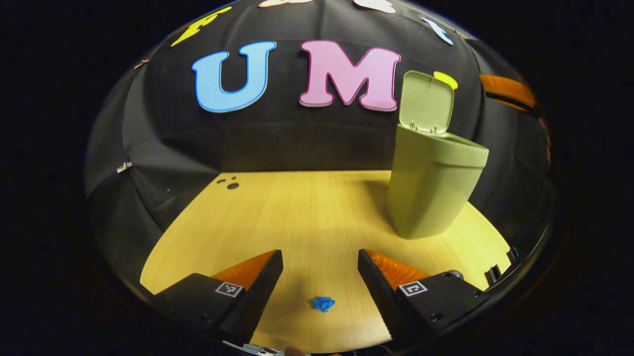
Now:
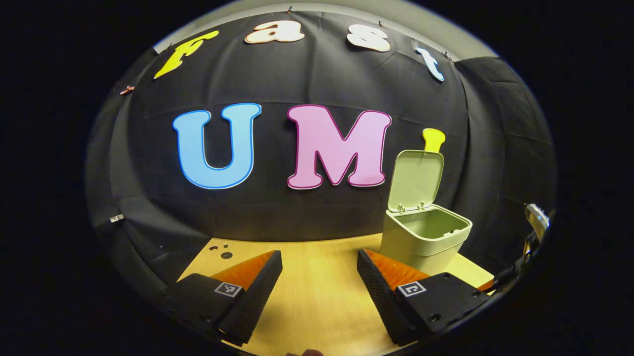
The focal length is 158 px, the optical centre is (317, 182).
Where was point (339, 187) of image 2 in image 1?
[351, 107]
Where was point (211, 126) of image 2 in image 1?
[228, 61]
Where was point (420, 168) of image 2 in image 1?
[430, 92]
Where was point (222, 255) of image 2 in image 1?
[228, 186]
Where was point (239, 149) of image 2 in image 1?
[254, 74]
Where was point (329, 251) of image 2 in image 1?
[338, 181]
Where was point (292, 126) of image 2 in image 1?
[305, 55]
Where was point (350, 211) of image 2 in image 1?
[362, 138]
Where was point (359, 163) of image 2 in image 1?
[370, 87]
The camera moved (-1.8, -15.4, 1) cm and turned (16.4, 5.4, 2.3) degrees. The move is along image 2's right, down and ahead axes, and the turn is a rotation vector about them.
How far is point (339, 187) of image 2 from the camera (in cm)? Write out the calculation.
In image 1: (351, 107)
Lens distortion: too large to triangulate
Estimated depth ~ 53.9 cm
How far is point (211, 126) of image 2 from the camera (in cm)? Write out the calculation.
In image 1: (228, 61)
Lens distortion: too large to triangulate
Estimated depth ~ 39.7 cm
